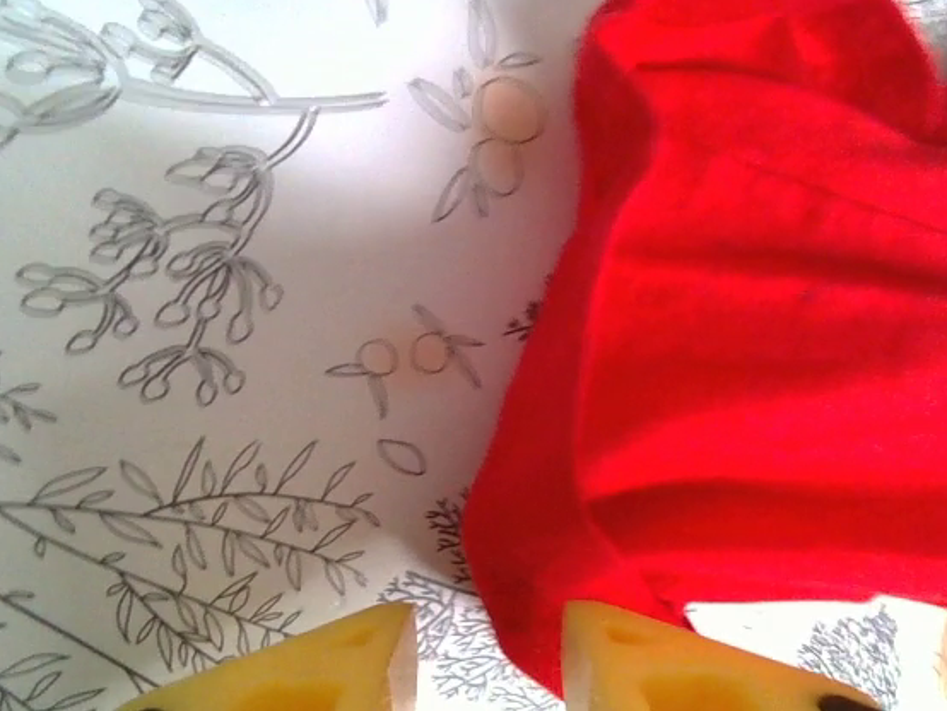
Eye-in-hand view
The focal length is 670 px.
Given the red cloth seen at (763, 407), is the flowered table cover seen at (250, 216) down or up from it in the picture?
up

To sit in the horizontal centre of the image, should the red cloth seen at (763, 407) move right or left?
left

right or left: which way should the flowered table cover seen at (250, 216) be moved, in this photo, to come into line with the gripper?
right

